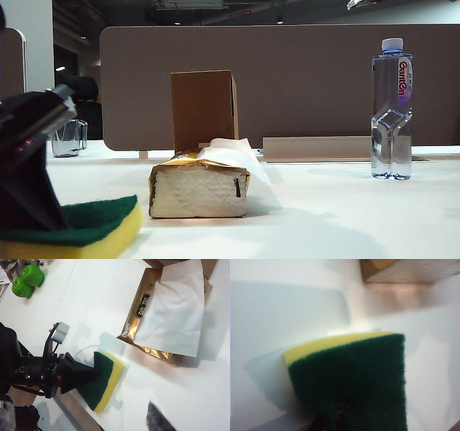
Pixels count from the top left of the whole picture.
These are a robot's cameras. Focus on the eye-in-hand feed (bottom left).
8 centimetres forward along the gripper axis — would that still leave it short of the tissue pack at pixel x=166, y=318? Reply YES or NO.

YES.

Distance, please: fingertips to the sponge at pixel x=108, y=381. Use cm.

31.0 centimetres.

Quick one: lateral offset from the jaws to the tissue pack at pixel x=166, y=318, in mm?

97 millimetres to the right.

